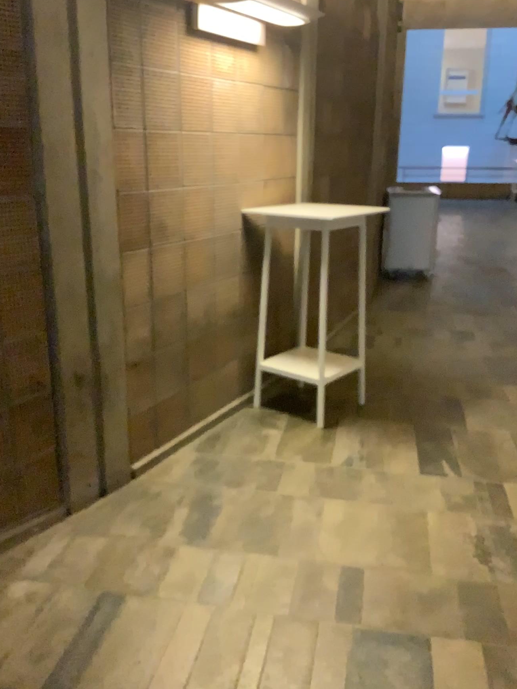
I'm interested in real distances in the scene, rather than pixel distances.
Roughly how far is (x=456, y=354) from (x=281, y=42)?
2.50 m

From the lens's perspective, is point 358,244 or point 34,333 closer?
point 34,333

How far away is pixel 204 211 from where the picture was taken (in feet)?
10.4

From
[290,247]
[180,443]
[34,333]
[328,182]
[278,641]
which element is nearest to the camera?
[278,641]

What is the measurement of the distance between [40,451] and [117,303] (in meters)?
0.69

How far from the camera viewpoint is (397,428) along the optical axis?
3544 millimetres

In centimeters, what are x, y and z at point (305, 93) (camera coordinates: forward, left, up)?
(404, -30, 161)

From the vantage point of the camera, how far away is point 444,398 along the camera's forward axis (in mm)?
3948

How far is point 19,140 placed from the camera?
86.7 inches

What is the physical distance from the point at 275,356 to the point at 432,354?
1.48 meters

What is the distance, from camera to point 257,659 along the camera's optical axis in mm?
1975

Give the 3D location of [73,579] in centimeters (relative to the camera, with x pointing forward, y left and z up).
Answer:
(231, 66, -84)

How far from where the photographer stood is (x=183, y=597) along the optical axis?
2230mm

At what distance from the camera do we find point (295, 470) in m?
3.09

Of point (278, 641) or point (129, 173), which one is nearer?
point (278, 641)

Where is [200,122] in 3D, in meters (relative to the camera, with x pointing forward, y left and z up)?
(3.03, 0.28, 1.06)

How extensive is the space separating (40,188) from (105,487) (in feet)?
4.35

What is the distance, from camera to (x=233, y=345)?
3.67 meters

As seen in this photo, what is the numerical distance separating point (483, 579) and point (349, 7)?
392cm

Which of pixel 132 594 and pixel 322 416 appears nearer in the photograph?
pixel 132 594

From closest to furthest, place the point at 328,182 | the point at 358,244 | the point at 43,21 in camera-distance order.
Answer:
1. the point at 43,21
2. the point at 358,244
3. the point at 328,182

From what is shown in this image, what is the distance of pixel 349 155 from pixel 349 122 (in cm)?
24

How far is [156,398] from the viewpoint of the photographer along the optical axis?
3.08 m
